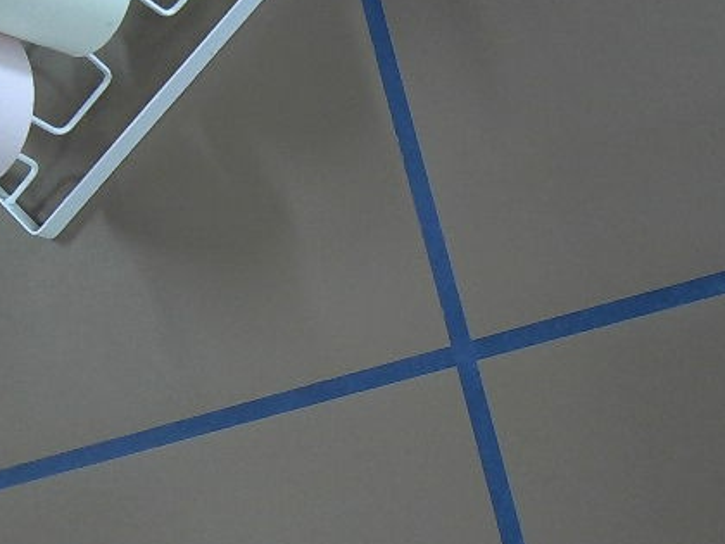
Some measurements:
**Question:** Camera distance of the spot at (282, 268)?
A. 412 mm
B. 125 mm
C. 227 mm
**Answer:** A

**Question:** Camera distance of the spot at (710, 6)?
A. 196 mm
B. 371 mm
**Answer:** B

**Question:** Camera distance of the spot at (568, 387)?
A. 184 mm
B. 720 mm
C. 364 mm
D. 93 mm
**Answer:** C

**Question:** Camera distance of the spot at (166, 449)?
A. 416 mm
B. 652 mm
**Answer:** A

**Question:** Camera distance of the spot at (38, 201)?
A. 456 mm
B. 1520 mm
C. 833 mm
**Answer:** A

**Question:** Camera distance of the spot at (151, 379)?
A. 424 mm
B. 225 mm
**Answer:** A

